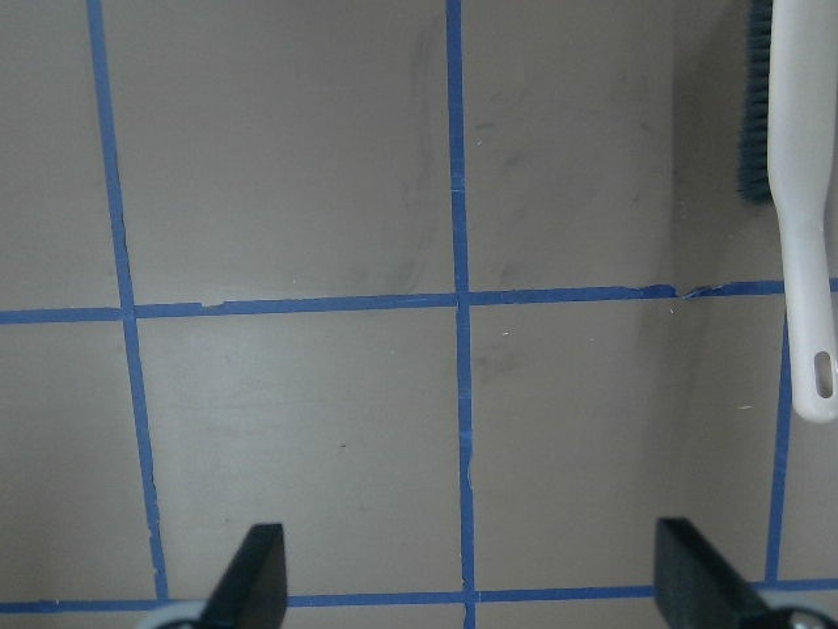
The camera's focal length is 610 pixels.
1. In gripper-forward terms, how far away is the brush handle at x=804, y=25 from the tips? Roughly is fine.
210 millimetres.
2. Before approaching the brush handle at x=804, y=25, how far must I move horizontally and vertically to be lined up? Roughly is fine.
Right by 212 millimetres, up by 209 millimetres.
